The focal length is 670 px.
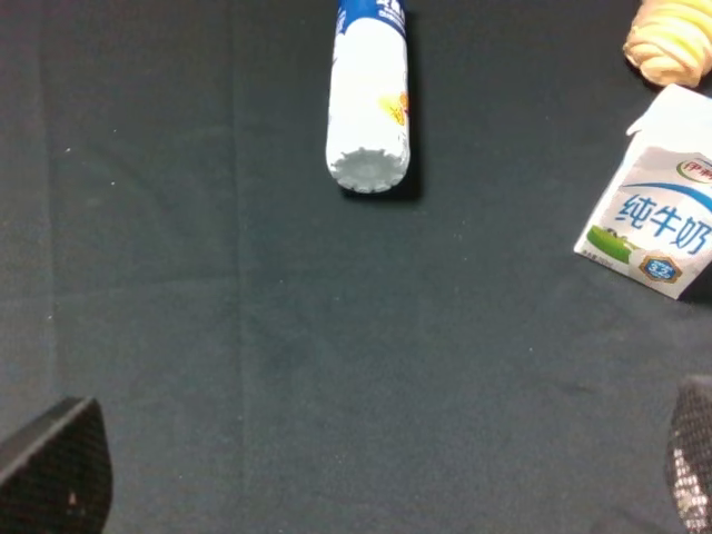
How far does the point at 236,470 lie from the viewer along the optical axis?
0.341m

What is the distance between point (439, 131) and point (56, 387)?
0.928 feet

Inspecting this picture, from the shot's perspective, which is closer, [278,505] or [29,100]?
[278,505]

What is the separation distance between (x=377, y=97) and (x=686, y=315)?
22.0 centimetres

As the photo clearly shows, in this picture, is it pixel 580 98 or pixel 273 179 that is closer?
pixel 273 179

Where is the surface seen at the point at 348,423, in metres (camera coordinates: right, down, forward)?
(-0.003, 0.084, 0.354)

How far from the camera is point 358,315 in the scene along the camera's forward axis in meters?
0.386

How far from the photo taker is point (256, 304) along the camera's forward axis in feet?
1.274

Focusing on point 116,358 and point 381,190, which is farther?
point 381,190

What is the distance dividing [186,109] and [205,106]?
0.51 inches

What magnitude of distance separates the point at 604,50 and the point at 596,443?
11.71 inches

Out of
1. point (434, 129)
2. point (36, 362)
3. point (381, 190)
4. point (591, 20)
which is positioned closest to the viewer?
point (36, 362)

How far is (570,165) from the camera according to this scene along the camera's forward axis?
17.61 inches

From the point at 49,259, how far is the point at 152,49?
0.180 metres

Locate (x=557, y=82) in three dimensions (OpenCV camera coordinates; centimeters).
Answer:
(14.5, -12.8, 48.5)

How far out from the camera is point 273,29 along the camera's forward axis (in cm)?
50.6

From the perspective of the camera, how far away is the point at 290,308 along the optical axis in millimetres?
387

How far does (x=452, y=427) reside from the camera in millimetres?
355

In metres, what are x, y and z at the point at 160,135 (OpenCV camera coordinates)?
(-0.128, -0.085, 0.450)

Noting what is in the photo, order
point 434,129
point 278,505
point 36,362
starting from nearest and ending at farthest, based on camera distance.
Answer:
point 278,505
point 36,362
point 434,129

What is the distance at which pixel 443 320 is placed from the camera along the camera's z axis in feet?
1.268

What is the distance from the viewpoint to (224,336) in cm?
37.7

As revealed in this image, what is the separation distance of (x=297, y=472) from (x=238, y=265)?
4.97 inches
